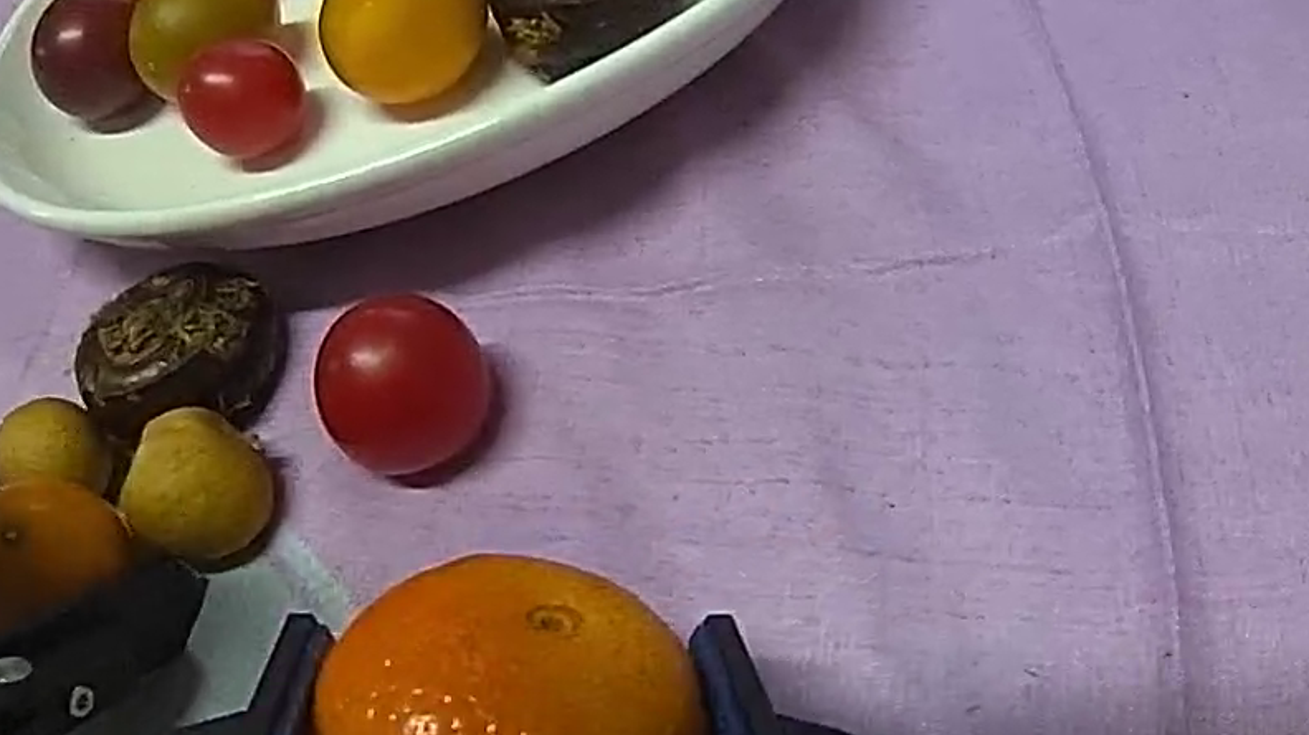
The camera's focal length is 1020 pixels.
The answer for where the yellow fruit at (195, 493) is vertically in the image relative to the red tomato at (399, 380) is down.
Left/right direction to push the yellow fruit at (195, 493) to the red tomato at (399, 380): right.
